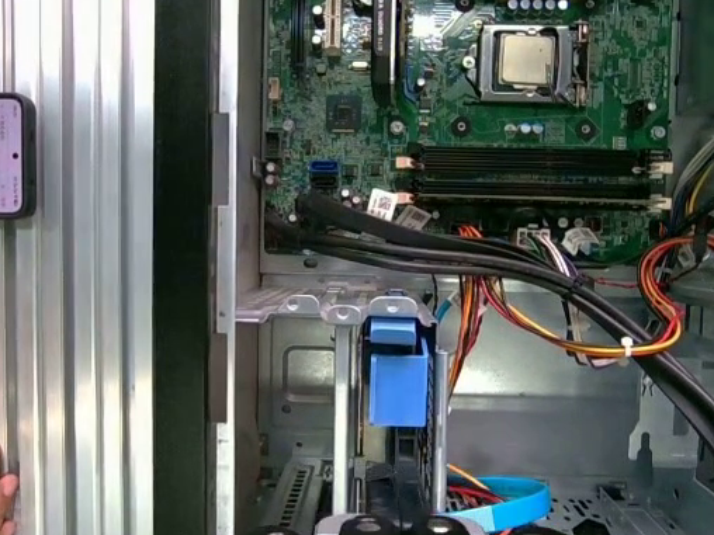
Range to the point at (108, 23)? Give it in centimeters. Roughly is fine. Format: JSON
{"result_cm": 36}
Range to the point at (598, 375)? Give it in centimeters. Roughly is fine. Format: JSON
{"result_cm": 36}
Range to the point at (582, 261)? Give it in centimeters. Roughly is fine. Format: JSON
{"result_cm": 34}
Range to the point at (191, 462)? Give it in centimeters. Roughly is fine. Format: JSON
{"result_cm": 19}
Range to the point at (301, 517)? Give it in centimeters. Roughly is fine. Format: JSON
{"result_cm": 28}
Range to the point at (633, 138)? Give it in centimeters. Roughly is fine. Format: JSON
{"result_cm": 33}
